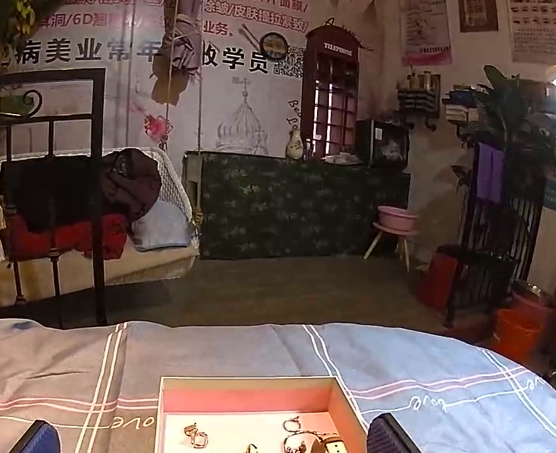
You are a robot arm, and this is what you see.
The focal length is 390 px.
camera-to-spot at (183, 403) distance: 0.38m
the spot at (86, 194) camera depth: 1.60m
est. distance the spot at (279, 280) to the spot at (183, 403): 2.05m
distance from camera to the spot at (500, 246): 2.38m
